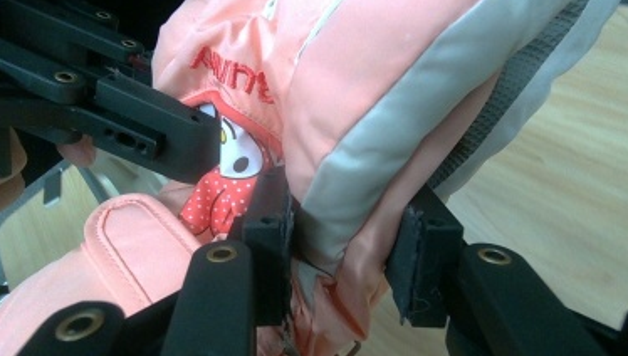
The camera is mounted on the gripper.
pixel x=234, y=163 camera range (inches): 3.8
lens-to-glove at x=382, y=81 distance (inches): 2.5
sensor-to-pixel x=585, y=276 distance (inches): 9.2
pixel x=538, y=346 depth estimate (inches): 1.9
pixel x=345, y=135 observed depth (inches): 2.7
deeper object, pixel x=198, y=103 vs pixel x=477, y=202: pixel x=477, y=202
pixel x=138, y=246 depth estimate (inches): 3.6
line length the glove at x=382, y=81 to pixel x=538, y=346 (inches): 1.8
